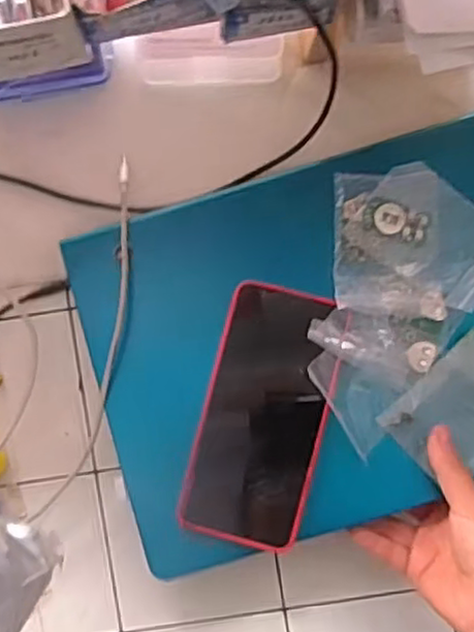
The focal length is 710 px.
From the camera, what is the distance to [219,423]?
2.963 ft

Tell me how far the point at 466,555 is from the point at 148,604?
0.231 meters

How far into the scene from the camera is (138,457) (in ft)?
1.573

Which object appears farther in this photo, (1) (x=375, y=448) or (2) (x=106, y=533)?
(2) (x=106, y=533)

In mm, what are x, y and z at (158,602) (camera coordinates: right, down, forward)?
(-58, 210, 511)

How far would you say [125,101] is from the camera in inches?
19.95

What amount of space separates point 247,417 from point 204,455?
0.073 meters

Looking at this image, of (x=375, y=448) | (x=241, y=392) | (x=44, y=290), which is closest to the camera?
(x=375, y=448)

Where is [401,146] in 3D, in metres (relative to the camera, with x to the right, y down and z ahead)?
(0.120, -0.124, 0.530)

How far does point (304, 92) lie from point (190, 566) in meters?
0.333

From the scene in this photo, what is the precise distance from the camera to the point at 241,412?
906 mm

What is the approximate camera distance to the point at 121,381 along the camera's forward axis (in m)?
0.480

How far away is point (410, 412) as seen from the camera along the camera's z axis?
45.5 cm

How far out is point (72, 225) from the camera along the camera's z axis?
1.660 ft

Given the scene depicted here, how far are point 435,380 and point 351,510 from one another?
9.9cm

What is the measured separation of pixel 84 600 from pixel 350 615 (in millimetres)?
196

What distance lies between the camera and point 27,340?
19.60 inches

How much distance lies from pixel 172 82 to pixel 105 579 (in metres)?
0.360

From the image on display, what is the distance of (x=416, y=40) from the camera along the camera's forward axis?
0.333 m

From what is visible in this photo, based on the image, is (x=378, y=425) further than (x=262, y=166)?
No

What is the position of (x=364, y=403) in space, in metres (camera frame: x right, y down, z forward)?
(0.081, 0.056, 0.454)

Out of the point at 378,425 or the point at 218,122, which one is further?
the point at 218,122

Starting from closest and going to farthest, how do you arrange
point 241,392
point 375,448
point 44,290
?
1. point 375,448
2. point 44,290
3. point 241,392
